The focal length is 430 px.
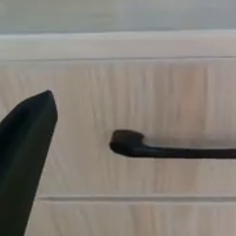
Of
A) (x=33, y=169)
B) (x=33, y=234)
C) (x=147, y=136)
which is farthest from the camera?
(x=33, y=234)

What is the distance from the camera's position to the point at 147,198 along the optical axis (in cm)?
35.9

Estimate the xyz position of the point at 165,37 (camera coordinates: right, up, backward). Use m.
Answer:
(0.029, 0.048, -0.254)

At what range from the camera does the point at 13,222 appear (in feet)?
0.318

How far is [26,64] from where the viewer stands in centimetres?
28.1

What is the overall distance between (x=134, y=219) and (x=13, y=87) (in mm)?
158

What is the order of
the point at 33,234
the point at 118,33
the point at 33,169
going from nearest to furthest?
the point at 33,169, the point at 118,33, the point at 33,234

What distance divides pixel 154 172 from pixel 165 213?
5.1cm

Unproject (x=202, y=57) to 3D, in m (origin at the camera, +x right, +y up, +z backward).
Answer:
(0.052, 0.038, -0.262)

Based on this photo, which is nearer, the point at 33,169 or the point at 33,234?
the point at 33,169

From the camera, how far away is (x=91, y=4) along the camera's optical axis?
293 millimetres

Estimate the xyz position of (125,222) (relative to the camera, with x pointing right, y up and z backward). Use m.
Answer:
(0.007, -0.091, -0.380)

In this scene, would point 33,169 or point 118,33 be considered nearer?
point 33,169

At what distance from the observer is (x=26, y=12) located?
0.959ft

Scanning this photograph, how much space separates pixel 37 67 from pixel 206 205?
17.9 centimetres

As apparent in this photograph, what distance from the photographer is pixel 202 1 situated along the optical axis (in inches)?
11.09

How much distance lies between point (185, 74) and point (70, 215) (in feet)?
0.576

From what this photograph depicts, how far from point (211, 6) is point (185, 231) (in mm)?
205

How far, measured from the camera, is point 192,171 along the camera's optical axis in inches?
13.04

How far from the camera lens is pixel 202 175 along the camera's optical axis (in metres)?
0.332

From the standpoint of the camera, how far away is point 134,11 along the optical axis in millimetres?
280

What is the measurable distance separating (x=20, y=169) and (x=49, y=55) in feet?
0.584
